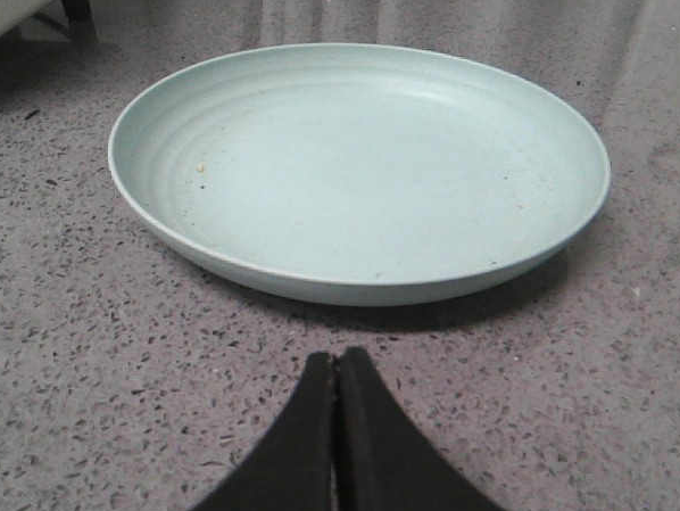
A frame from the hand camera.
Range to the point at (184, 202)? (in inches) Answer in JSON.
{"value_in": 9.2}
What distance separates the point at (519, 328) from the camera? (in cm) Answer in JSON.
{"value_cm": 18.9}
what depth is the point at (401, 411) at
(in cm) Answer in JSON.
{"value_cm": 8.9}
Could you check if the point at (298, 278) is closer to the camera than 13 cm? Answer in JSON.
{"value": false}
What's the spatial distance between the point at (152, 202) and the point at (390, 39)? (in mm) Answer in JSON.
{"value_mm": 259}
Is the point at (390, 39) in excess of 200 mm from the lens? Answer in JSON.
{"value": true}
